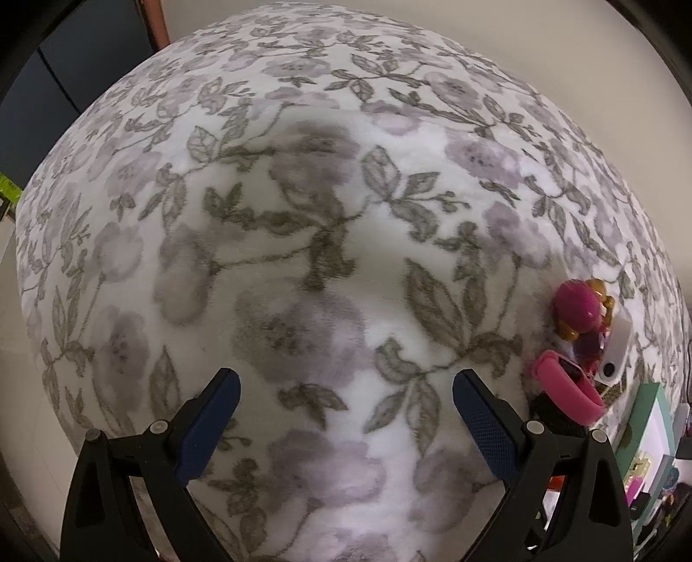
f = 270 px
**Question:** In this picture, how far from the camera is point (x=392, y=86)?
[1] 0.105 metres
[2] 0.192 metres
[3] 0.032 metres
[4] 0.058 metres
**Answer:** [2]

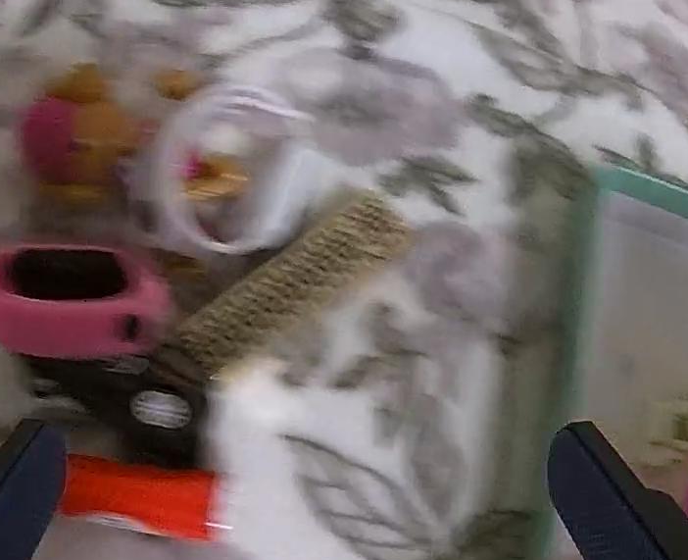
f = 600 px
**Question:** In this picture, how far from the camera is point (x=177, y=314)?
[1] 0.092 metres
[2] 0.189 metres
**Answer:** [2]

